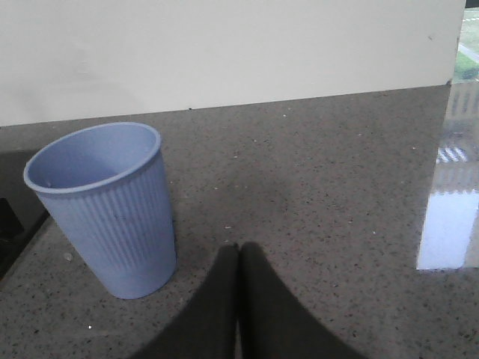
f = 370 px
The overall length of the light blue ribbed cup works out to 12.1 cm.
Measured across, the light blue ribbed cup comes to 7.1 cm.
The light blue ribbed cup lies at roughly 19.9 cm from the camera.
